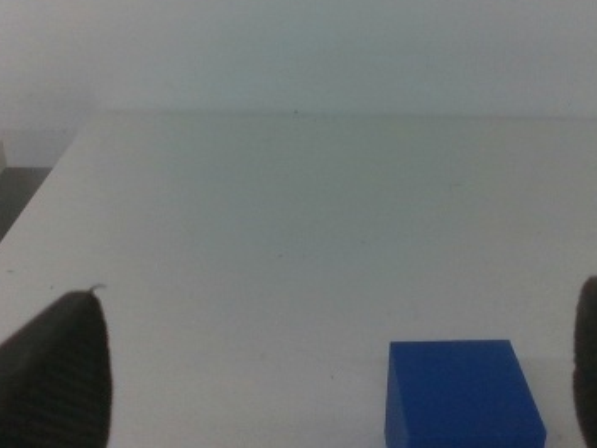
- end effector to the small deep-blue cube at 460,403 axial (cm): 13.3
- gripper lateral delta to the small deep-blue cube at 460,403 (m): 0.050 to the right
